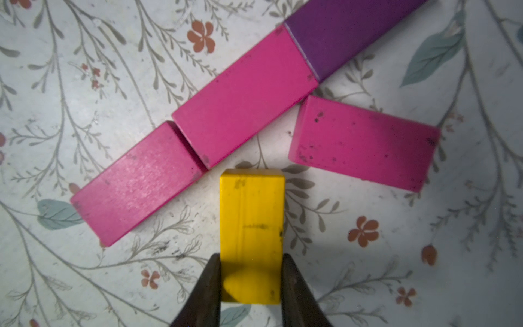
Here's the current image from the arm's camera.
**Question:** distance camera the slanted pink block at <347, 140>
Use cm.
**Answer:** approx. 8.2cm

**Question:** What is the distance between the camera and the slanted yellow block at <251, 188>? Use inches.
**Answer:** approx. 3.3in

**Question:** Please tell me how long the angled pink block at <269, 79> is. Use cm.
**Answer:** approx. 6.0cm

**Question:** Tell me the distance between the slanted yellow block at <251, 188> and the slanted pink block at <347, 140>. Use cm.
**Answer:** approx. 4.8cm

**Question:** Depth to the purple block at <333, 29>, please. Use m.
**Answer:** approx. 0.077m

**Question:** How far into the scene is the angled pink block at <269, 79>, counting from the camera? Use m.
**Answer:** approx. 0.079m

